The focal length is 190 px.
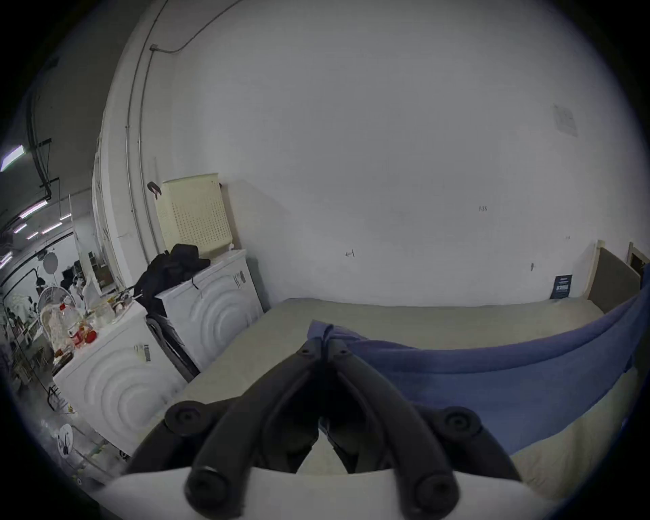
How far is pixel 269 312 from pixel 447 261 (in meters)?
0.940

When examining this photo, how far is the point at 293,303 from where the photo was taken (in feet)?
3.470

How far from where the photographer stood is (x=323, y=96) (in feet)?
2.261

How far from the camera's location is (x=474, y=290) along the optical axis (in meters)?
0.757

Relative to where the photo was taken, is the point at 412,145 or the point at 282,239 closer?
the point at 412,145

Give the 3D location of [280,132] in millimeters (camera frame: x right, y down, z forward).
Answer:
(-234, -665, 837)

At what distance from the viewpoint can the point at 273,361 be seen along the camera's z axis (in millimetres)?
666

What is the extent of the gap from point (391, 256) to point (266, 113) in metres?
1.005

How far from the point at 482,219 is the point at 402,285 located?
19.64 inches

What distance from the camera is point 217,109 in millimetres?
893

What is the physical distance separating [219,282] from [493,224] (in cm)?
134.2

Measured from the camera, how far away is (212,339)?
31.66 inches

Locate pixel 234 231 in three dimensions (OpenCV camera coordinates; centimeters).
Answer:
(-62.4, -19.9, 121.7)

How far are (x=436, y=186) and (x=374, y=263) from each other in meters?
0.462

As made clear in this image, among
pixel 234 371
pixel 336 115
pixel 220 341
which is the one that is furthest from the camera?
pixel 220 341

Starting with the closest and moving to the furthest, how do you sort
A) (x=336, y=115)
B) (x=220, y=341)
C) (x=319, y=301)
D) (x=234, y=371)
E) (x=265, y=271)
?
1. (x=234, y=371)
2. (x=336, y=115)
3. (x=220, y=341)
4. (x=319, y=301)
5. (x=265, y=271)

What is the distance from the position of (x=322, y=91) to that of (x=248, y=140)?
0.507 meters

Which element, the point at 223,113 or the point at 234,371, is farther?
the point at 223,113

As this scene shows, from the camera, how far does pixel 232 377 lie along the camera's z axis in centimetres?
58.9

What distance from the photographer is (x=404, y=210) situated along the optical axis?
777 millimetres

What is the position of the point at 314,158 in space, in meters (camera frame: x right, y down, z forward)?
(-0.051, -0.489, 0.835)

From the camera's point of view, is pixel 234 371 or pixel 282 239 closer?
pixel 234 371

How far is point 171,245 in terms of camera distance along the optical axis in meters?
0.848
